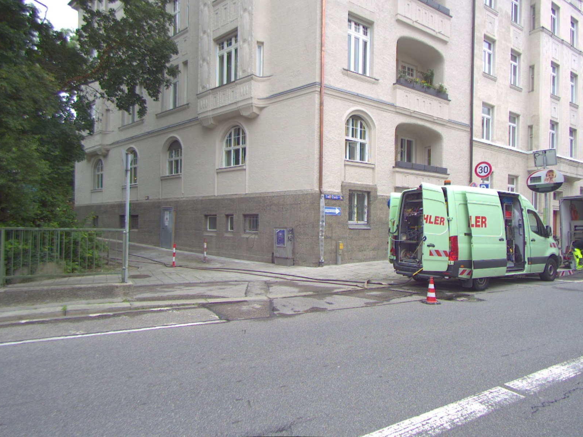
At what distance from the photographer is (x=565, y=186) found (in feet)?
83.7

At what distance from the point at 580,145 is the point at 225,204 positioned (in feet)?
83.1

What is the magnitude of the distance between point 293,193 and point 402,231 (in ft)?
16.3

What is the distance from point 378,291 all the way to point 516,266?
5722 millimetres

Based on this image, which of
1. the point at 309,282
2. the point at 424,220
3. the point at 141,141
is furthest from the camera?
the point at 141,141

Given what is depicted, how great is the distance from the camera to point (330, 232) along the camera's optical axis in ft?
45.8

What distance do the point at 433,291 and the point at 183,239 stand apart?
46.2 feet

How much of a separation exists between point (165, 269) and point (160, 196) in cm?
861

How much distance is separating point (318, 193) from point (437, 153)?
26.3ft

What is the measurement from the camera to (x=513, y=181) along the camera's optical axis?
72.2 feet

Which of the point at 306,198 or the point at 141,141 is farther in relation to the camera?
the point at 141,141

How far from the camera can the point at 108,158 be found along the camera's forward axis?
24.6 metres

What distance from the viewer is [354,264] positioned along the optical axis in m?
13.5

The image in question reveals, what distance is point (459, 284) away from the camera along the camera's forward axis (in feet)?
31.1

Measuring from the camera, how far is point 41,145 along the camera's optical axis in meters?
12.9

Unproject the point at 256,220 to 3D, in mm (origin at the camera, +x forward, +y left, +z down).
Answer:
(15339, 1490, 66)

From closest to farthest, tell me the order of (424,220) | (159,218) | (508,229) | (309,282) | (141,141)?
1. (424,220)
2. (309,282)
3. (508,229)
4. (159,218)
5. (141,141)

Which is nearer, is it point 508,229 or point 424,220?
point 424,220

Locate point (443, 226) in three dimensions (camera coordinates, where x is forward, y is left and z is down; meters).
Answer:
(8.61, -3.63, 0.18)

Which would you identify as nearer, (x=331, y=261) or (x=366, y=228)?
(x=331, y=261)

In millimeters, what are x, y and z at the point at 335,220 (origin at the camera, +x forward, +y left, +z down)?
(14066, -1713, 59)

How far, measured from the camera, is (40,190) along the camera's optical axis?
1287 cm

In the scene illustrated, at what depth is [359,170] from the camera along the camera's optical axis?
14889 mm
